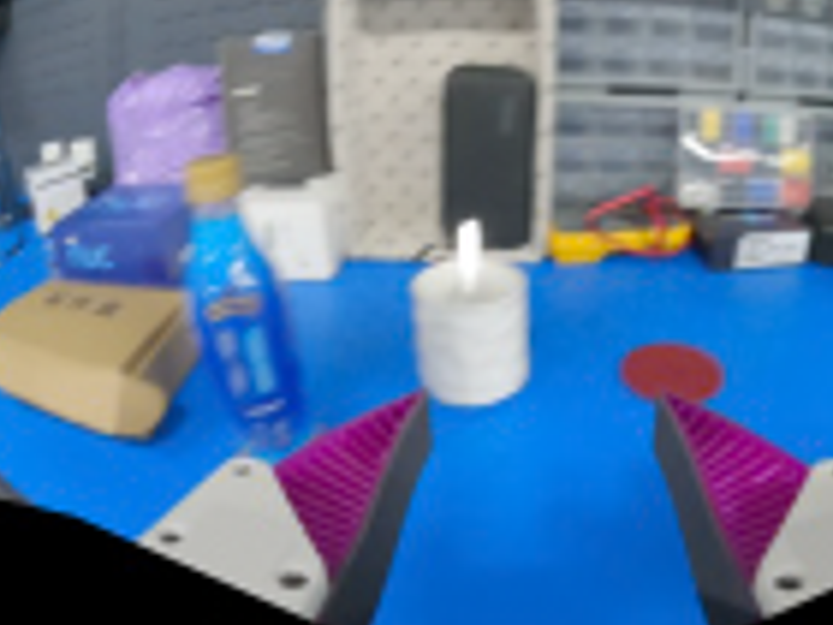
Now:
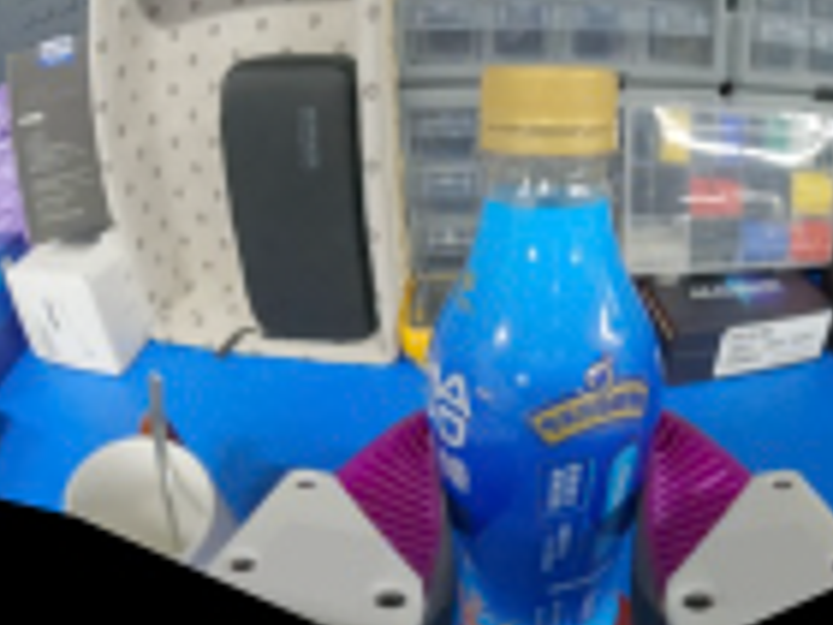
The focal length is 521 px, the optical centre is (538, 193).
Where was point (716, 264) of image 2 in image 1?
[736, 203]
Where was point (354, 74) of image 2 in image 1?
[533, 79]
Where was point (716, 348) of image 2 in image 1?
[734, 248]
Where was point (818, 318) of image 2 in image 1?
[800, 235]
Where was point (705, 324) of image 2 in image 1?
[727, 232]
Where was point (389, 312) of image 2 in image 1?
[543, 228]
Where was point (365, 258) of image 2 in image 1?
[530, 191]
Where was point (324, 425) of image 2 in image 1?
hidden
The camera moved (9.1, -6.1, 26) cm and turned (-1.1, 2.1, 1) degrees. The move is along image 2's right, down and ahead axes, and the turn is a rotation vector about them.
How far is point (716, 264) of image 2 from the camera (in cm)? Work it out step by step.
Same point in image 1: (736, 203)
Lens distortion: too large to triangulate
Depth ≈ 40.4 cm
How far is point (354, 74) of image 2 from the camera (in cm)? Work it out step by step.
Same point in image 1: (533, 79)
Lens distortion: too large to triangulate
Depth ≈ 31.9 cm
